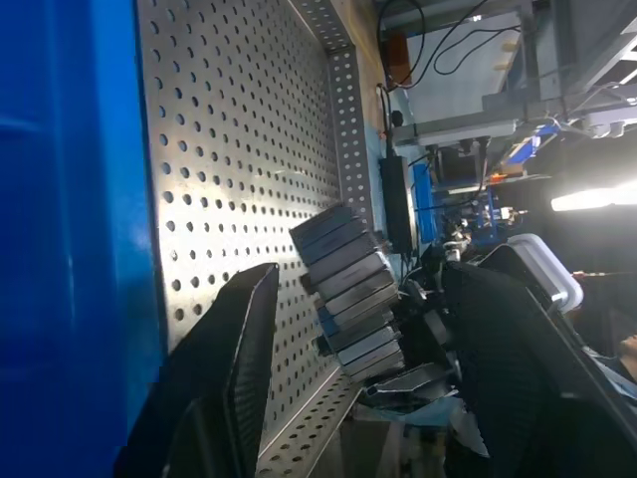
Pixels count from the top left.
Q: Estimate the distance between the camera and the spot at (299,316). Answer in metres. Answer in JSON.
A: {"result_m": 0.334}
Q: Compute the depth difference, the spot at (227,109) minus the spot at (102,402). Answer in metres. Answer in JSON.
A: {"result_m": 0.168}
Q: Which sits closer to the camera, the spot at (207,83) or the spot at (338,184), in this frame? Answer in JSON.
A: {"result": "spot at (207,83)"}
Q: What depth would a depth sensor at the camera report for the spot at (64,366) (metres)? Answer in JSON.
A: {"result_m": 0.094}
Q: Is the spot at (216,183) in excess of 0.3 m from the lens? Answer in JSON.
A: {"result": false}
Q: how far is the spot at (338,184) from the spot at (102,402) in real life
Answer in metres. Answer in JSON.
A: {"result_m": 0.430}
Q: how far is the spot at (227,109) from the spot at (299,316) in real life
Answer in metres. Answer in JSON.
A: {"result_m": 0.176}
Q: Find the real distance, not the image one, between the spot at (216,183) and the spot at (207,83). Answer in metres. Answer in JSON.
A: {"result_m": 0.064}
